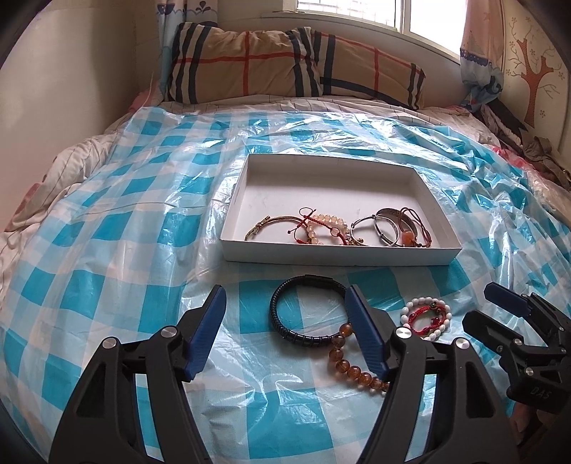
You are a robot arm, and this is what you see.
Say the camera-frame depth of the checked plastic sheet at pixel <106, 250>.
about 20.8 cm
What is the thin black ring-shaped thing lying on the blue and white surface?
It looks like a black bracelet.
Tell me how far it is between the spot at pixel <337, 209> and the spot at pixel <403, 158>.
about 25.3 cm
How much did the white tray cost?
I can't tell from the photo what the tray cost.
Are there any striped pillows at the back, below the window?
Yes, there are.
